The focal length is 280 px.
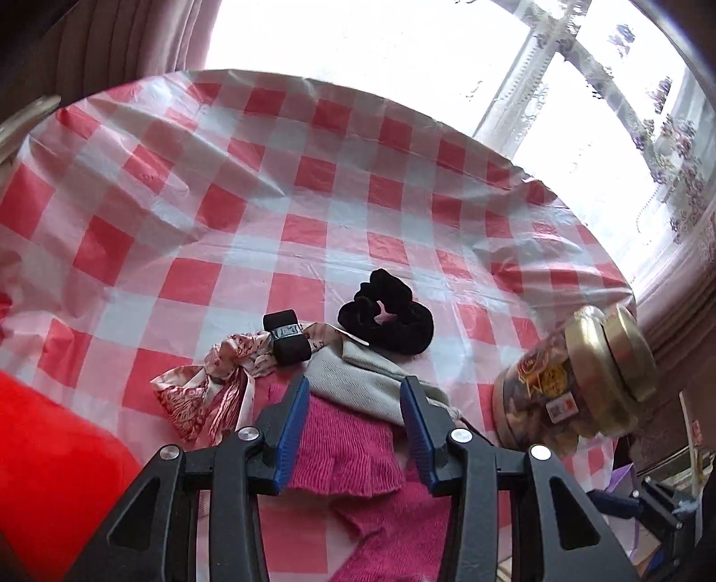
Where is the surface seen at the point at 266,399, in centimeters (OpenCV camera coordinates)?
(-6.8, 7.1, 20.0)

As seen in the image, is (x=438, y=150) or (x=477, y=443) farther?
(x=438, y=150)

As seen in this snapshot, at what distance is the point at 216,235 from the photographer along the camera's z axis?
28.7cm

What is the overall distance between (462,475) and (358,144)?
1.467 ft

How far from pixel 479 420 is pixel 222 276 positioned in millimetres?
302

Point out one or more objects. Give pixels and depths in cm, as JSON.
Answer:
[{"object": "grey drawstring pouch", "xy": [358, 384], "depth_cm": 20.1}, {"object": "small black roll", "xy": [287, 335], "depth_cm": 21.8}, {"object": "black scrunchie", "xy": [389, 314], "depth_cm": 28.3}, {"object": "round table", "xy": [313, 179], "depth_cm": 37.3}, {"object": "gold-lidded jar", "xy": [577, 381], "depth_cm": 16.5}, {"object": "patterned satin scarf", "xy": [215, 384], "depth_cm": 17.5}]

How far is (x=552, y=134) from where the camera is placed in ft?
1.441

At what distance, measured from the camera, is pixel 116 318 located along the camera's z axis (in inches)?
7.37

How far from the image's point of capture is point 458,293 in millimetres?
355

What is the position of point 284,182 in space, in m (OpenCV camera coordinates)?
(-0.098, -0.181, 0.358)

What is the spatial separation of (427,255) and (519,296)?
0.185 meters

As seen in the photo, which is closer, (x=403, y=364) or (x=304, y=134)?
(x=403, y=364)

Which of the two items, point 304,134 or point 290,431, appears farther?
point 304,134

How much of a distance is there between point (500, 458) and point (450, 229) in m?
0.424

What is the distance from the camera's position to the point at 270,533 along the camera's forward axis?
0.454 ft

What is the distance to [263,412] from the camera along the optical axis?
9.2cm

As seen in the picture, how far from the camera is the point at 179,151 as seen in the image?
0.783 ft

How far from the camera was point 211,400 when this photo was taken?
0.543ft
